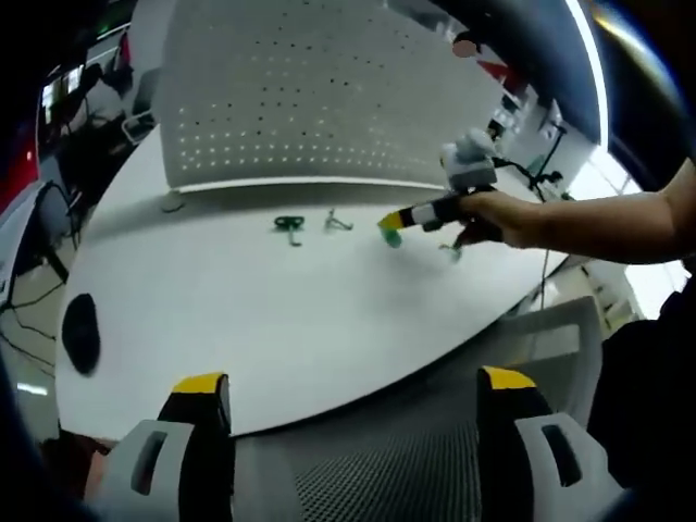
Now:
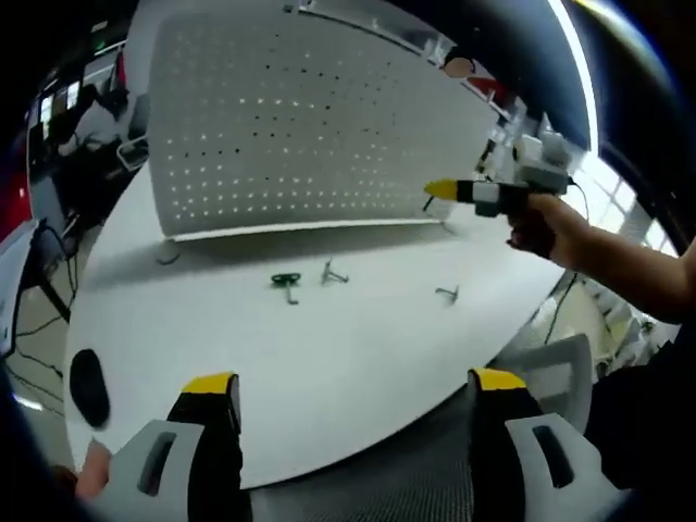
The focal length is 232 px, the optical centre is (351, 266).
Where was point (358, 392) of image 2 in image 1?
[359, 335]
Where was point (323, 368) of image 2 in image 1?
[323, 308]
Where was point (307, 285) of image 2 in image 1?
[310, 229]
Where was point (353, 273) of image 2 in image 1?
[358, 221]
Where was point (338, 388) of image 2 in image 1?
[338, 330]
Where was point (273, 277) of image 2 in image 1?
[276, 220]
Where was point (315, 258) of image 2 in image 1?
[320, 205]
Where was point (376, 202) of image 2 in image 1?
[382, 161]
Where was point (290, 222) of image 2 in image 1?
[296, 175]
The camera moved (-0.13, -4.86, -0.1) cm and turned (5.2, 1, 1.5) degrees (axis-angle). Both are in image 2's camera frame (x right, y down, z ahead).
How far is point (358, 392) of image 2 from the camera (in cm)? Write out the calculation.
Same point in image 1: (359, 335)
Lens distortion: too large to triangulate
Depth by eye ≈ 24.5 cm
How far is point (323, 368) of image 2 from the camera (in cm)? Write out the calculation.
Same point in image 1: (323, 308)
Lens distortion: too large to triangulate
Depth by eye ≈ 25.7 cm
